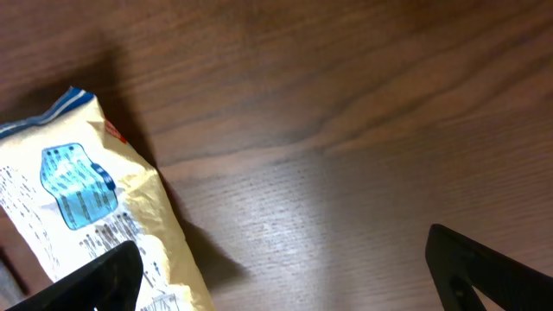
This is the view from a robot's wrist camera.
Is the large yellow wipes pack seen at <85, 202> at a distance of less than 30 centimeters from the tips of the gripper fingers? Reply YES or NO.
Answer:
YES
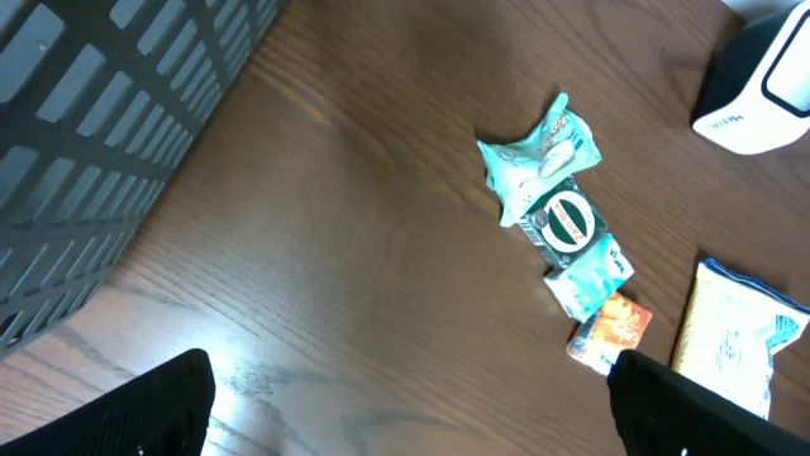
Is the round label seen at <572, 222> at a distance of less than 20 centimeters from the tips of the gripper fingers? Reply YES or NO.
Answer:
NO
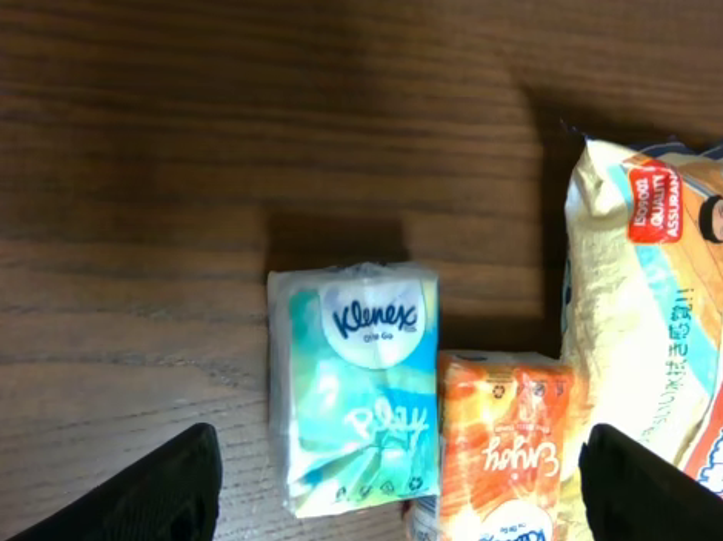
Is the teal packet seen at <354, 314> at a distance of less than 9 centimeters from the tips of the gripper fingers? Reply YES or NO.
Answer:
YES
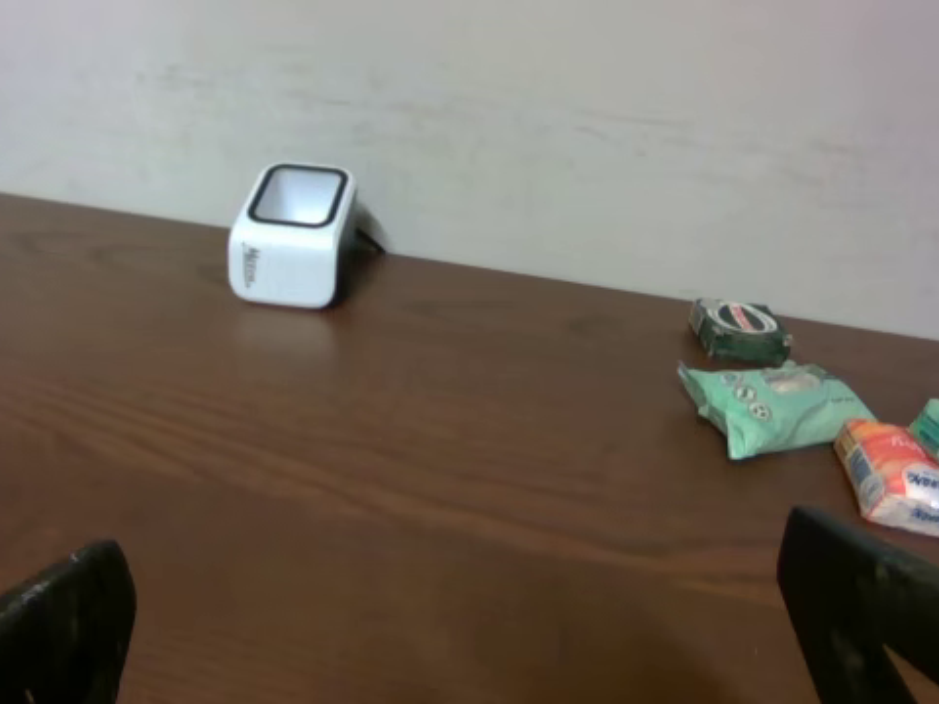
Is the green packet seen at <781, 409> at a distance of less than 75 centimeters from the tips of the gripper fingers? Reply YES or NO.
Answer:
YES
